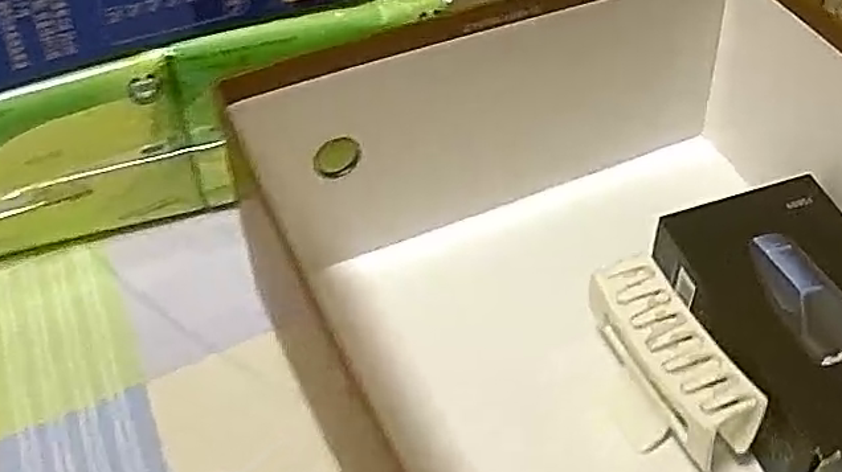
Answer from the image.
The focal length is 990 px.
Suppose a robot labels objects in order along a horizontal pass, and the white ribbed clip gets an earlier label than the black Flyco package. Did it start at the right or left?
Left
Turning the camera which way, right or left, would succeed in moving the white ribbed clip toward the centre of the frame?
Right
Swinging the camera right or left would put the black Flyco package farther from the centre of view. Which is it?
Left
